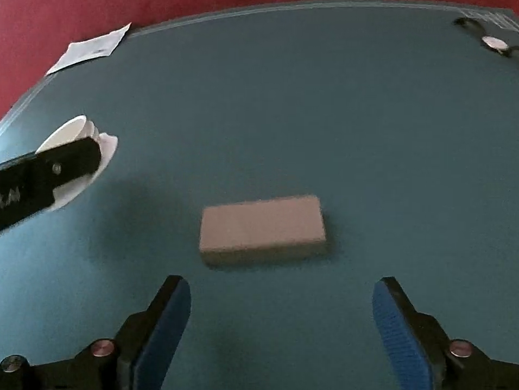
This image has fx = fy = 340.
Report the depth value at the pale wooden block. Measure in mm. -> 155
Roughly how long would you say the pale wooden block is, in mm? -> 59
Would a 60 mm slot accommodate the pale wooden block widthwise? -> Yes.
